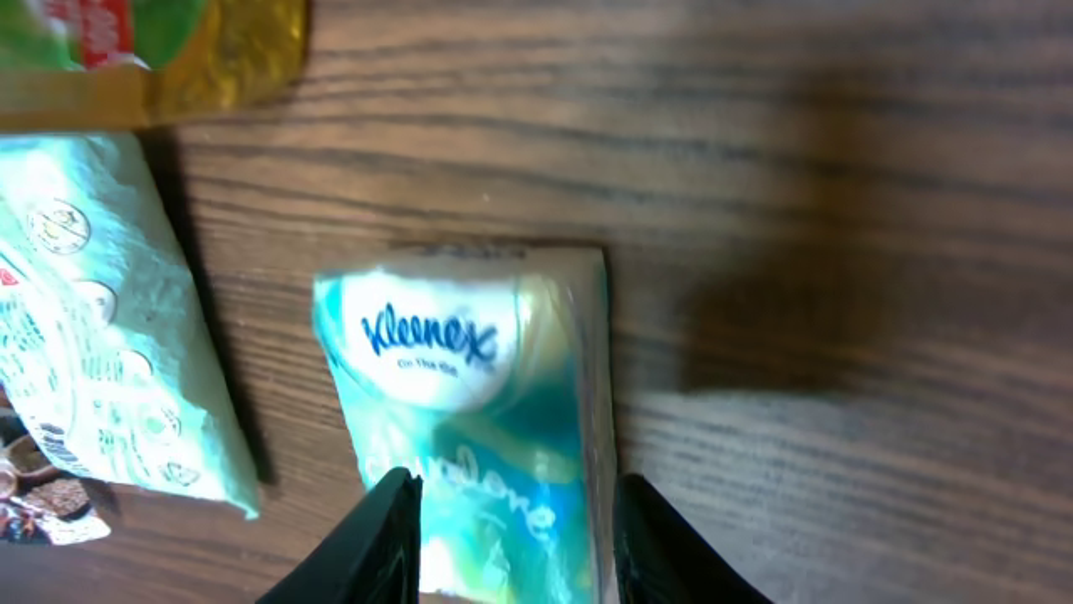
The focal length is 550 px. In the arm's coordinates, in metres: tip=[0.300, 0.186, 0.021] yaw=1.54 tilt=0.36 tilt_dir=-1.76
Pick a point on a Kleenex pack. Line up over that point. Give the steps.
Kleenex pack: at (478, 411)
Where the gripper would land: (532, 494)
Gap right in the picture ≈ -0.009 m
Gap up in the picture ≈ 0.015 m
Picture right, in the arm's axes = (cos(yaw), sin(yaw)) = (cos(1.54), sin(1.54)) = (0.031, 1.000)
Picture up, in the arm's axes = (-sin(yaw), cos(yaw)) = (-1.000, 0.031)
Move = gap right × picture right + gap up × picture up = -0.009 × (0.031, 1.000) + 0.015 × (-1.000, 0.031) = (-0.015, -0.009) m
Target = tip + move = (0.300, 0.186) + (-0.015, -0.009) = (0.285, 0.177) m
Distance to move = √((-0.015)² + (-0.009)²) = 0.017 m
Lined up already (within 0.02 m)? 0.017 < 0.02, so yes
